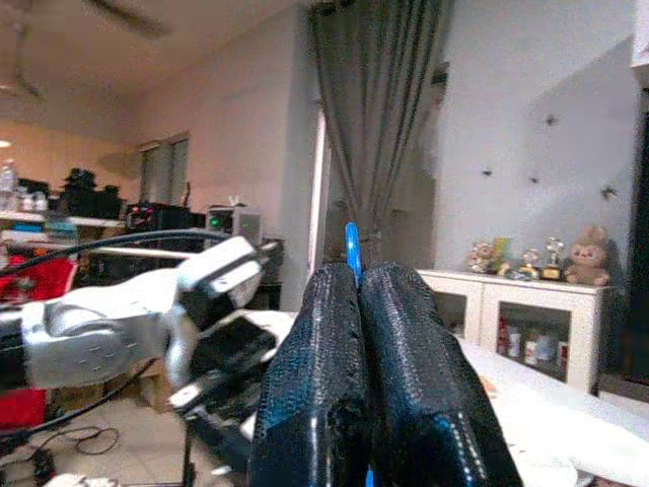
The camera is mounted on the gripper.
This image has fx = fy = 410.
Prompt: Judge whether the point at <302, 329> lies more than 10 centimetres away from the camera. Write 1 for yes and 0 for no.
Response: 0

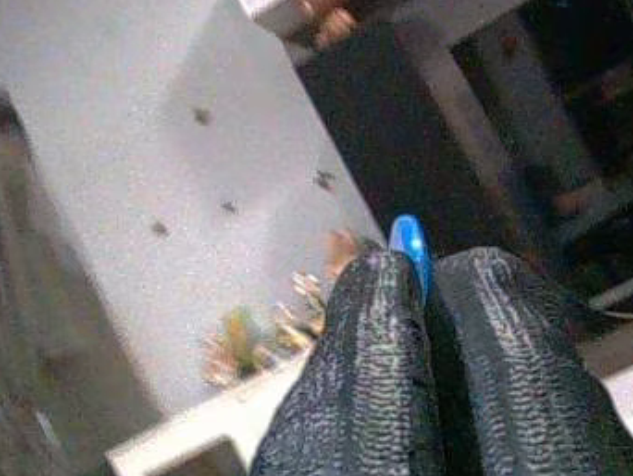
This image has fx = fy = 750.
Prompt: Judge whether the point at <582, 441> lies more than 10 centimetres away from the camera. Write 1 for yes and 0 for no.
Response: 0

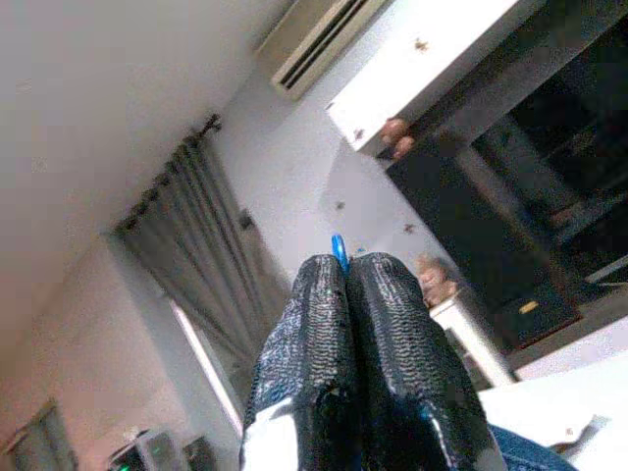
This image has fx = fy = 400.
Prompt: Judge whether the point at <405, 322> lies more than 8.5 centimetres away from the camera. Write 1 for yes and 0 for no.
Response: 0

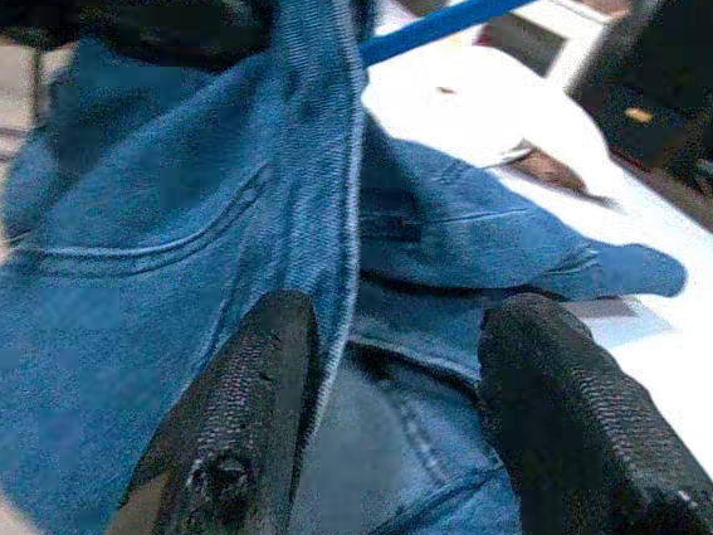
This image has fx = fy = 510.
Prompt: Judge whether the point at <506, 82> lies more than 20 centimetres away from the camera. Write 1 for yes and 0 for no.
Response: 1

